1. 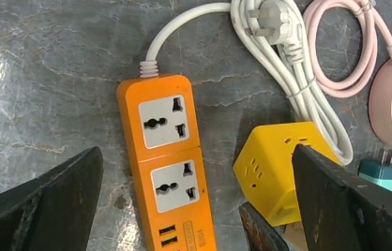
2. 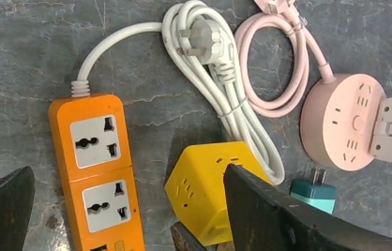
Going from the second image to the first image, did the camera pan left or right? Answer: left
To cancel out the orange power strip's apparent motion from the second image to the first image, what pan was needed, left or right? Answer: right
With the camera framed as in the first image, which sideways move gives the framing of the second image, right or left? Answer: right
